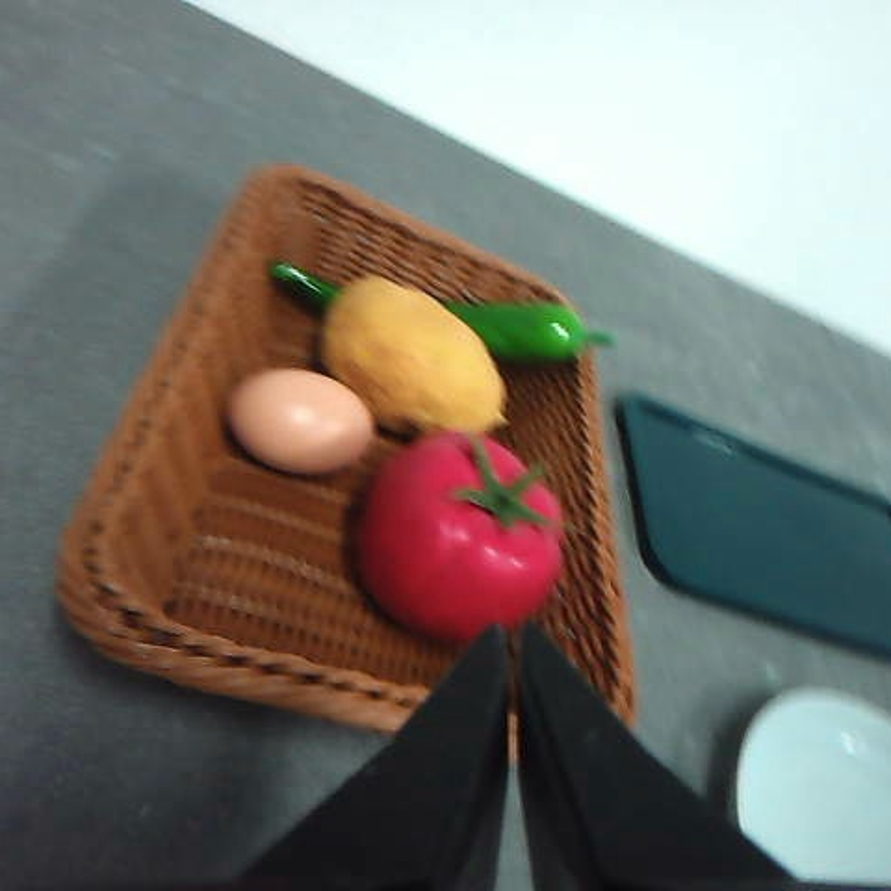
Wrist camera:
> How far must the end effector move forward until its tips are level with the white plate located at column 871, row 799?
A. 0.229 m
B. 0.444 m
A
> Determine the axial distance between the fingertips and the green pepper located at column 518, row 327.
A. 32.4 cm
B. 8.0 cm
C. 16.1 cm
A
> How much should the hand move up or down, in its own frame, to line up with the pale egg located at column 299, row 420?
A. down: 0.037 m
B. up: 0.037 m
A
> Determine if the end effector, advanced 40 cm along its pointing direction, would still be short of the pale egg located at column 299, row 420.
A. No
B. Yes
A
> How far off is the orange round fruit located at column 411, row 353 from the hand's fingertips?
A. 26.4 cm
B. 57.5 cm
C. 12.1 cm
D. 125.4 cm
A
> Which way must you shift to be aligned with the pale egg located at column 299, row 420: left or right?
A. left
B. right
A
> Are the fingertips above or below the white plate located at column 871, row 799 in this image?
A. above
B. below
A
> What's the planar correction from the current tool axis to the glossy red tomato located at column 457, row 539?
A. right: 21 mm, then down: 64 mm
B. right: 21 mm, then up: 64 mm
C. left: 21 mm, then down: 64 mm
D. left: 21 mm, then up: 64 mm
C
